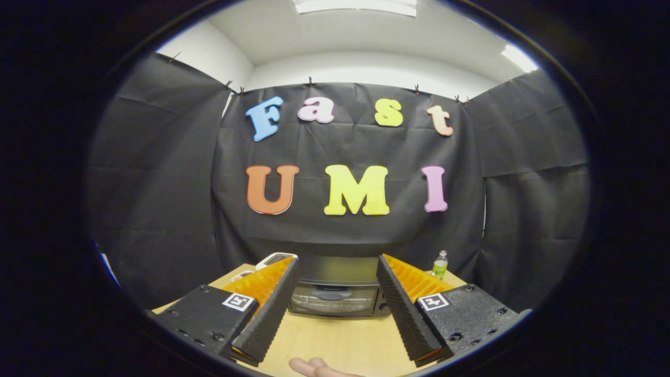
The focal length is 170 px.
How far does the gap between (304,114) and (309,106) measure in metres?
0.09

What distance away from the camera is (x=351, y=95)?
1.08 m

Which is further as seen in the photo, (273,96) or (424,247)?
(273,96)

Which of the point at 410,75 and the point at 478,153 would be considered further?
the point at 410,75

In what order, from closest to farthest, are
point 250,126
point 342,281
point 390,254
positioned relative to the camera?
point 342,281 < point 390,254 < point 250,126

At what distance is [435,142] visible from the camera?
3.192 feet

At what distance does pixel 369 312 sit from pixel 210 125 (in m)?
1.43

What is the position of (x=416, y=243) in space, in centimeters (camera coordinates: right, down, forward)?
(44.8, 34.6, 83.5)

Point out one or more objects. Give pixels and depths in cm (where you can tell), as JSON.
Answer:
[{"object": "pale wooden tabletop", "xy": [340, 342]}, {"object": "black cloth wall", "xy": [346, 231], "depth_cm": 84.7}, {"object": "white cap", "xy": [443, 253], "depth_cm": 53.9}, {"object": "curved dark handle", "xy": [333, 295], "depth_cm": 36.8}]

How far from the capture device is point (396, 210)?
87.3 centimetres

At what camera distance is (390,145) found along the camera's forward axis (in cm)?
99.5

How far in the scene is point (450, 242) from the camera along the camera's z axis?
827mm

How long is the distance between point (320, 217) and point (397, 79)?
1.45 metres

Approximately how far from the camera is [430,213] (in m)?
0.85

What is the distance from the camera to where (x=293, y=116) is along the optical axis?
1.05 m

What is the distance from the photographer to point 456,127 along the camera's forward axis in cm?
98.0

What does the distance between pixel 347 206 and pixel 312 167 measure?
0.32 meters

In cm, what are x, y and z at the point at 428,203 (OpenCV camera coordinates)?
(52.0, 9.1, 85.6)
